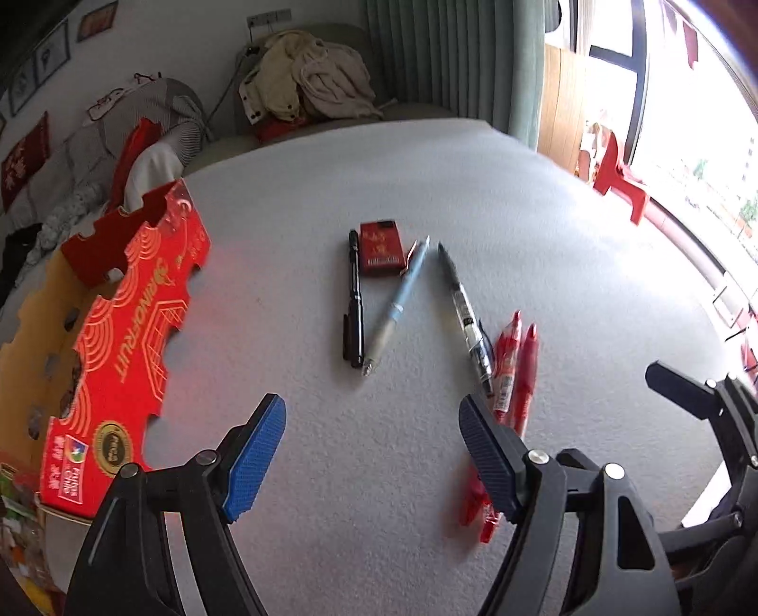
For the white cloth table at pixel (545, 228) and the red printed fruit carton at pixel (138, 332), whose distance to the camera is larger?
the white cloth table

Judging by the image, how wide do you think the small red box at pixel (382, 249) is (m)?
0.034 m

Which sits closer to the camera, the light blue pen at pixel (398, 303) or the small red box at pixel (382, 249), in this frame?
the light blue pen

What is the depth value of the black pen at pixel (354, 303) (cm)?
20.0 cm

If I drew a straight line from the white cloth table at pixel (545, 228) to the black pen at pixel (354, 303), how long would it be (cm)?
22.6 cm

